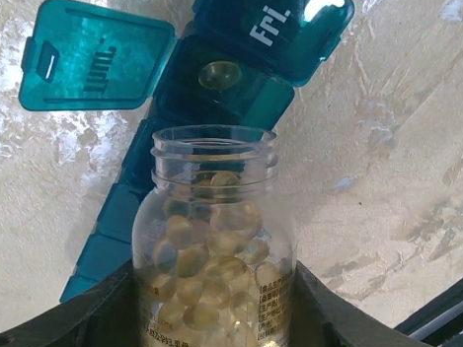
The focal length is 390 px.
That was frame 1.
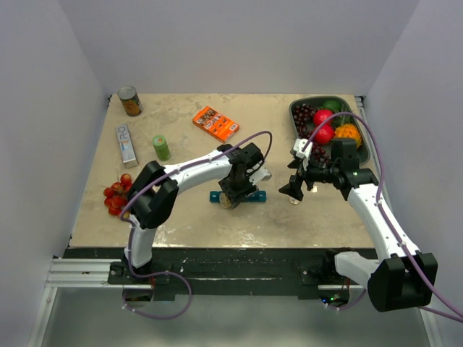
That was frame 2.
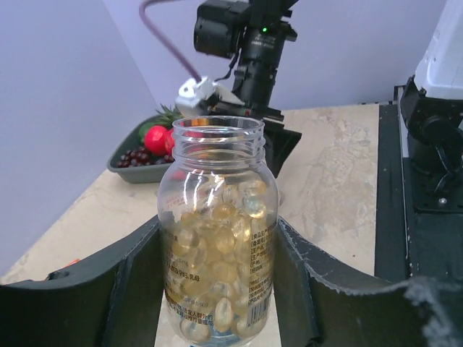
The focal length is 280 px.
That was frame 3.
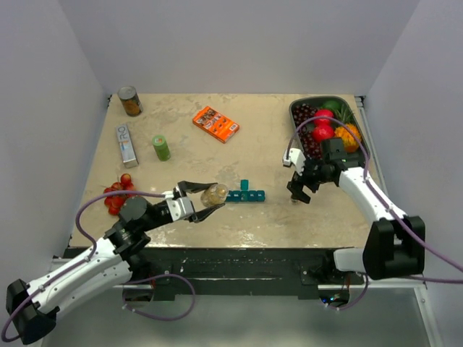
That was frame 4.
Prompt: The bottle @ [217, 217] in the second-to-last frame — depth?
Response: ~10.2 cm

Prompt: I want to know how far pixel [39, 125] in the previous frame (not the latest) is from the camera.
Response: ~65.1 cm

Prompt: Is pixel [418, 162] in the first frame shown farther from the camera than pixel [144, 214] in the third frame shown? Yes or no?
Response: no

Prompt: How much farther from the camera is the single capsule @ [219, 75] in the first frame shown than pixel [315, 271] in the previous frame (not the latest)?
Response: 4.2 cm

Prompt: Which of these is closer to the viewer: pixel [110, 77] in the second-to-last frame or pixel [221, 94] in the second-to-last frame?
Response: pixel [221, 94] in the second-to-last frame

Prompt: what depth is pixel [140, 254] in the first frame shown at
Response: ~11.0 cm

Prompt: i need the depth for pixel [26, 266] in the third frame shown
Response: ~58.7 cm

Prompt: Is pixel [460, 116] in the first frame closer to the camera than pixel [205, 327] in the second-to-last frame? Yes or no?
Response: no

